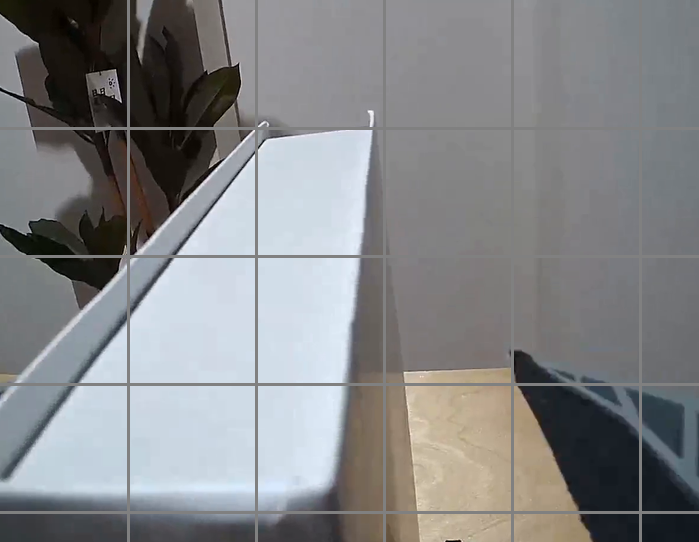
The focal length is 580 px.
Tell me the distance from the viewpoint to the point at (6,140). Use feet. About 5.3 ft.
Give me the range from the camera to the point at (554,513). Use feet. About 1.3 ft.
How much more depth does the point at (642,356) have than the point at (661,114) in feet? About 0.8 ft.
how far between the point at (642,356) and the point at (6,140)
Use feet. About 6.1 ft.
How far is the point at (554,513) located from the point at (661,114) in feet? About 3.6 ft.
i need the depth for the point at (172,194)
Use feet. About 4.4 ft.
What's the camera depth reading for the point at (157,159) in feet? About 4.1 ft.
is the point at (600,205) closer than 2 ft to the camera No.
